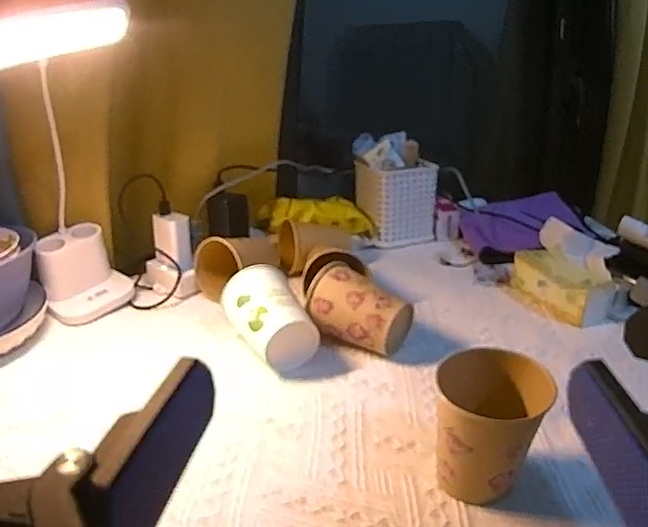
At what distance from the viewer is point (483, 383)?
291 mm

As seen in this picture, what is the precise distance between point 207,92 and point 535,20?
997 millimetres

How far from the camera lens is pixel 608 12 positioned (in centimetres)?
96.1

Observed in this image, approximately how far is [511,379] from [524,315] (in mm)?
227

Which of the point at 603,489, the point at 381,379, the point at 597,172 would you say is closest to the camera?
the point at 603,489

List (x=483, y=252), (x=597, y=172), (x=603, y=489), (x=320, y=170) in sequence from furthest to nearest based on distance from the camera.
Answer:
1. (x=597, y=172)
2. (x=320, y=170)
3. (x=483, y=252)
4. (x=603, y=489)

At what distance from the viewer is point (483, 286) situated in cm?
56.1

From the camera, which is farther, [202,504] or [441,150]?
[441,150]

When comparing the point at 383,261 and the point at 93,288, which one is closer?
the point at 93,288

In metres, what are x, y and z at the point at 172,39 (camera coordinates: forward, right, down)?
(0.498, -0.186, -0.259)

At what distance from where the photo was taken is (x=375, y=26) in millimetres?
803

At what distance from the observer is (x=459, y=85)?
38.99 inches

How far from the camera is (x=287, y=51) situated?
0.58m

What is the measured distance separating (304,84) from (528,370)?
59.2cm

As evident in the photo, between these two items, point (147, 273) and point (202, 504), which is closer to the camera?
point (202, 504)

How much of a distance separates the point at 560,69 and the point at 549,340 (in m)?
0.92

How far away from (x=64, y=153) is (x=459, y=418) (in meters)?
0.47

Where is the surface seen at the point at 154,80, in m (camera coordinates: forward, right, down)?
(0.512, -0.207, -0.212)

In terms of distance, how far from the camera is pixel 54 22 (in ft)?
1.00

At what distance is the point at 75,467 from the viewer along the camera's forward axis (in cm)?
7.5

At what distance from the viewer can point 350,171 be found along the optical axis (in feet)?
2.40

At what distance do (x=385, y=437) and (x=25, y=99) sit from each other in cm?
47.8

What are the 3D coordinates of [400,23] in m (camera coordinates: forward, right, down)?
(0.834, 0.139, -0.466)
